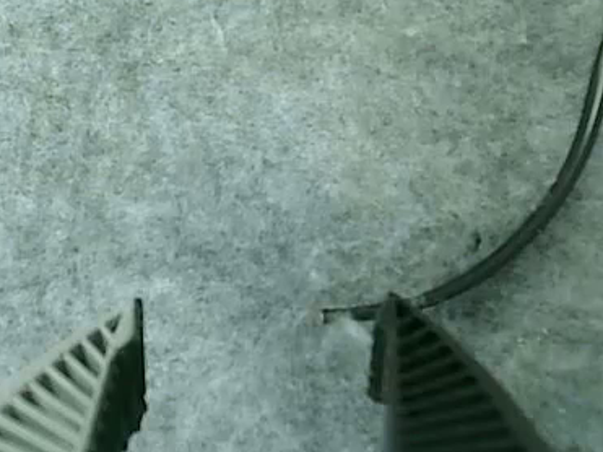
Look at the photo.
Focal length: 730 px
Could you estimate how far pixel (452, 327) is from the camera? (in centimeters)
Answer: 17.1 centimetres
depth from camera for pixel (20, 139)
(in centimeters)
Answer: 18.2 centimetres
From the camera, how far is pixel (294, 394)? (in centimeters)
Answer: 16.9 centimetres
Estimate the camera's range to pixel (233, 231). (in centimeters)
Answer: 17.7 centimetres
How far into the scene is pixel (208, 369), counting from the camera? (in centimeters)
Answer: 17.0 centimetres
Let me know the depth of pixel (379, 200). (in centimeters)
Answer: 17.8 centimetres
